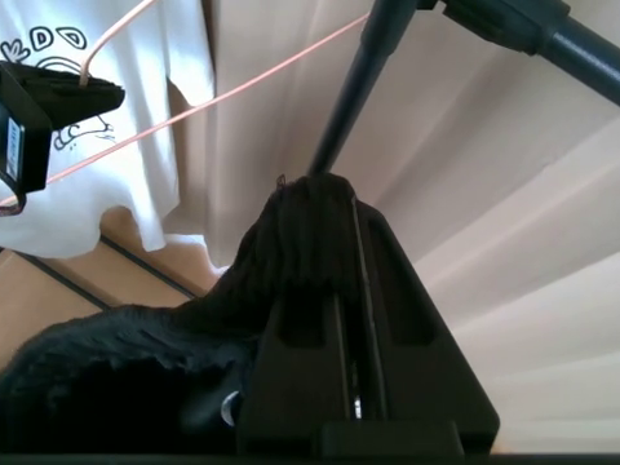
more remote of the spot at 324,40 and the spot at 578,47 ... the spot at 324,40
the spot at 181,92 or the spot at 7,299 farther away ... the spot at 7,299
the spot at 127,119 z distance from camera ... 641 mm
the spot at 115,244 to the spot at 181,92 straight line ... 716 mm
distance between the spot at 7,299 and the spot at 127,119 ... 790 mm
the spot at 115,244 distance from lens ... 1227 mm
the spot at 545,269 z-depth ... 654 mm
